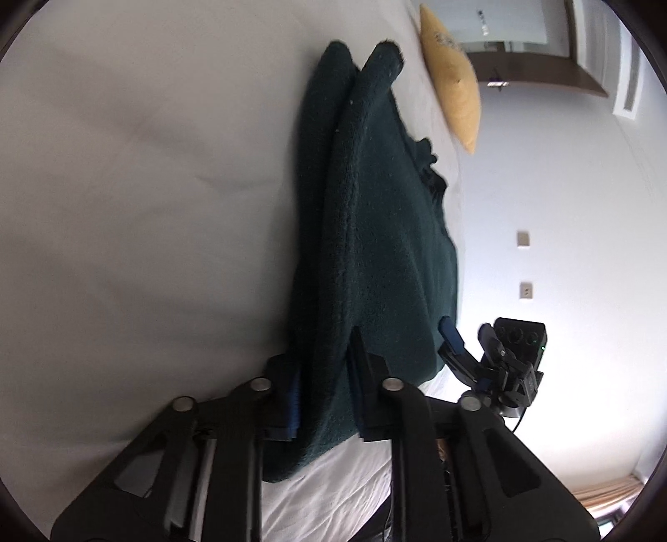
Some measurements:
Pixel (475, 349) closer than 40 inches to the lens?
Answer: No
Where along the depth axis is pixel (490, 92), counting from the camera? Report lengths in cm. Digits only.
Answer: 158
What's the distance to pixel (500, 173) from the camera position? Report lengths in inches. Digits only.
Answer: 61
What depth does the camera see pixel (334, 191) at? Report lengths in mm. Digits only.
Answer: 123
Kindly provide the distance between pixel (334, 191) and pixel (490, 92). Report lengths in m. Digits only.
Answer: 2.61
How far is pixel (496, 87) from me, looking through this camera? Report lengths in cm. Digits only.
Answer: 149
